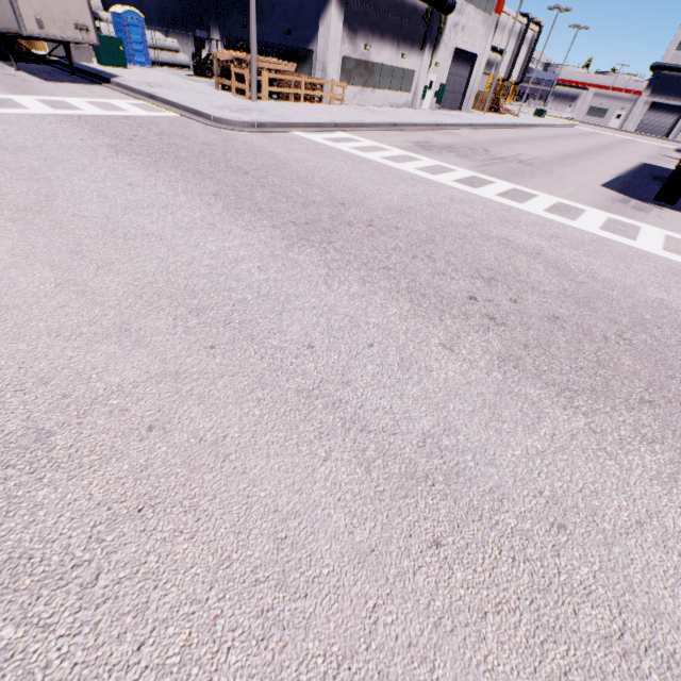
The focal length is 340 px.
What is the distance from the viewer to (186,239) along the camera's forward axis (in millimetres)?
5027

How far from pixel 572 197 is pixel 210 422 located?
13296mm

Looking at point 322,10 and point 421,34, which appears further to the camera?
point 421,34

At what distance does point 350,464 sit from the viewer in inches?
102

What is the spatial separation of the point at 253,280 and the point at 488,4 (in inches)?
1617

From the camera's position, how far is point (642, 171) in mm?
19125

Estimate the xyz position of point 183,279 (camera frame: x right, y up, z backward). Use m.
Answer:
(-1.94, 0.76, -4.21)

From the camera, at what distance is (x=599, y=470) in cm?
287

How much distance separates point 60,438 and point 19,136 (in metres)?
9.23

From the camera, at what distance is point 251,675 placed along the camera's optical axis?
5.40 ft

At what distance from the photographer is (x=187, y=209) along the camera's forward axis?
5.92 metres

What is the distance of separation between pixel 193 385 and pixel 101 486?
97cm

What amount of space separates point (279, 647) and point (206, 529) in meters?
0.75

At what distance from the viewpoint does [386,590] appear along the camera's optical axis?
2.00 m

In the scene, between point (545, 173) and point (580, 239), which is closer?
point (580, 239)

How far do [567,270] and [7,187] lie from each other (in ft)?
31.7

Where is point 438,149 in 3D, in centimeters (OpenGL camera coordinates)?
(432, 839, -1496)

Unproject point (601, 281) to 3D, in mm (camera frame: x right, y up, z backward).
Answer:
(4642, 1049, -6051)

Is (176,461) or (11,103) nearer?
(176,461)

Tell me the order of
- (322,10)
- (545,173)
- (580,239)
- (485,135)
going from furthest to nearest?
(485,135) → (322,10) → (545,173) → (580,239)

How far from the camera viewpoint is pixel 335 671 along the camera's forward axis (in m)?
1.70

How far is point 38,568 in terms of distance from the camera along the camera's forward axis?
1843 mm

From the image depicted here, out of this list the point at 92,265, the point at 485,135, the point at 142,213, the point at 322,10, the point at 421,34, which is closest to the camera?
the point at 92,265
